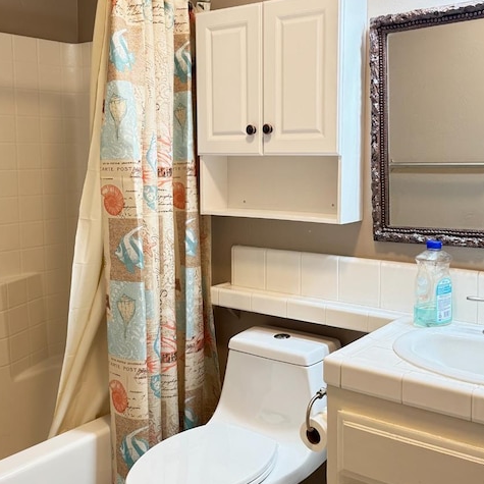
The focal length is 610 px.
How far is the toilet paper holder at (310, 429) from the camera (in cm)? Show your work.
Edge pixels: (321, 388), (313, 444)
Actual size ≈ 14.6 cm
Apparent size = √((321 − 313)² + (444 − 388)²) = 57 px
Distance from the camera = focal length × actual size / apparent size = 610 × 14.6 / 57 = 156.2 cm
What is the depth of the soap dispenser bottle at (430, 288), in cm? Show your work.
Edge pixels: (433, 238), (433, 327)
Actual size ≈ 25.0 cm
Apparent size = 327 − 238 = 89 px
Distance from the camera = focal length × actual size / apparent size = 610 × 25.0 / 89 = 171.3 cm
